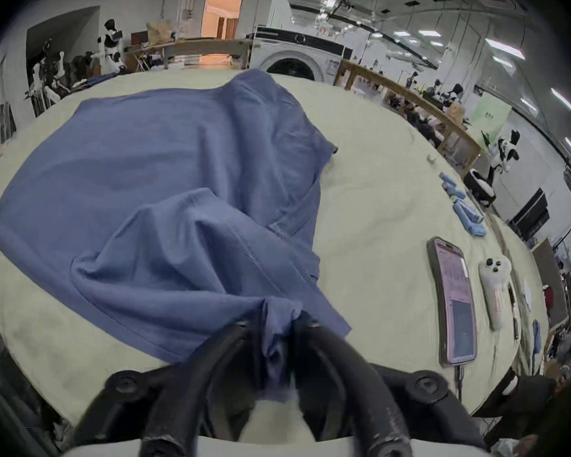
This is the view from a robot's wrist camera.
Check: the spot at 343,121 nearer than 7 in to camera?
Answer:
no
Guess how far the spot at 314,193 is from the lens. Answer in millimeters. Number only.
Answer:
190
